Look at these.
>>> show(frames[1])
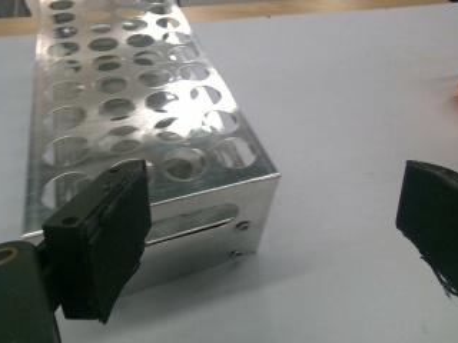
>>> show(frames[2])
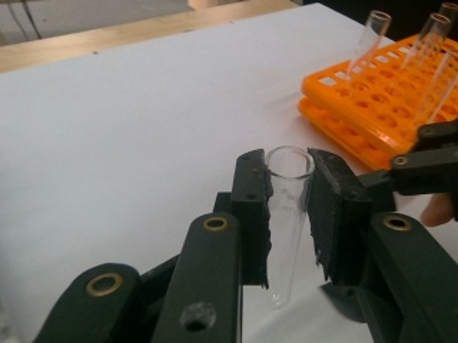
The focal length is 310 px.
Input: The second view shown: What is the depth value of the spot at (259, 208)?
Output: About 81 millimetres from the camera.
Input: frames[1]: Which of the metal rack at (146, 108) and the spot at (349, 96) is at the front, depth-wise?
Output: That would be the metal rack at (146, 108).
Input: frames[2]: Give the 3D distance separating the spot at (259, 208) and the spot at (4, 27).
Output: It's about 1686 millimetres.
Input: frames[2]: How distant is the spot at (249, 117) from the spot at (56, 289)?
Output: 213 millimetres
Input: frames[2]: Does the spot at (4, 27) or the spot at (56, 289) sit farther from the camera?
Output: That's the spot at (4, 27).
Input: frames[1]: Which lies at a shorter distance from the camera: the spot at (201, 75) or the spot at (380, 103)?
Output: the spot at (201, 75)
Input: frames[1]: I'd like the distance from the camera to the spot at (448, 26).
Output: It's roughly 435 millimetres from the lens.
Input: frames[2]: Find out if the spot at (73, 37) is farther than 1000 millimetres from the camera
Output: no
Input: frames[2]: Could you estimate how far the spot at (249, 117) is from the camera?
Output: Close to 314 millimetres.
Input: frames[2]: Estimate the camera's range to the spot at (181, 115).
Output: The spot at (181, 115) sits about 310 millimetres away.
